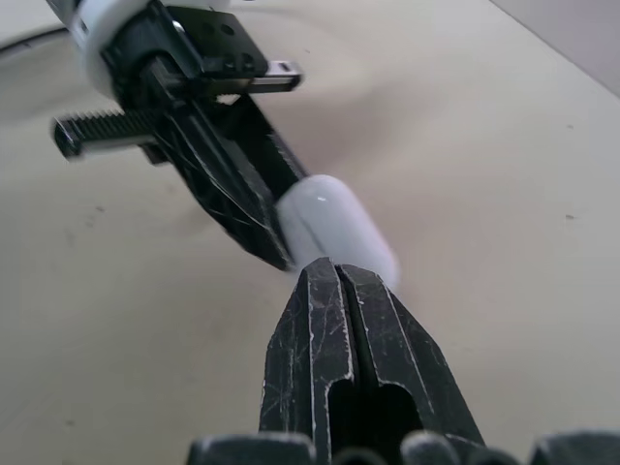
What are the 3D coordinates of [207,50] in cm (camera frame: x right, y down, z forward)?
(-3.6, -6.4, 13.2)

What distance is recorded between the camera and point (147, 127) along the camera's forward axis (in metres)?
0.144

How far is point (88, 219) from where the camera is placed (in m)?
0.187

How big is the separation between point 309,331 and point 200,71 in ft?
0.337

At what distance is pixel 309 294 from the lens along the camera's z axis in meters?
0.074

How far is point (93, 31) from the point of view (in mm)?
133

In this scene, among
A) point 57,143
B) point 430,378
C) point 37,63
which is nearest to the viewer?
point 430,378

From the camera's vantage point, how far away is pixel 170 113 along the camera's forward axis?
13.6cm

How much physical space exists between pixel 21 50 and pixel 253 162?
0.191m

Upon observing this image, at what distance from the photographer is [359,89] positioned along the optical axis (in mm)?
226

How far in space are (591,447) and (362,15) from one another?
0.894ft

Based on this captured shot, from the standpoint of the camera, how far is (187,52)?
0.129 m

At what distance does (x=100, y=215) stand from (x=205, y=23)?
107mm

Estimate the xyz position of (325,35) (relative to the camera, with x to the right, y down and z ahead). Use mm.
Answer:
(9, -129, 246)

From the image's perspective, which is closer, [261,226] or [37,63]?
[261,226]

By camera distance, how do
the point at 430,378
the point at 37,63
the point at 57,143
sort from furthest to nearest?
the point at 37,63 > the point at 57,143 > the point at 430,378

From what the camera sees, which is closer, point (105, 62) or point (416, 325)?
point (416, 325)

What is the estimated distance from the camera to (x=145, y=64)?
13.5 centimetres

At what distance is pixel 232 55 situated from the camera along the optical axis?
0.454 ft

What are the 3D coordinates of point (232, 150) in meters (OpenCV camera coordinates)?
(-0.029, -0.030, 0.139)

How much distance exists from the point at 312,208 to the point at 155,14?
0.087 metres

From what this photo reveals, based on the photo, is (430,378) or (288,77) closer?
(430,378)
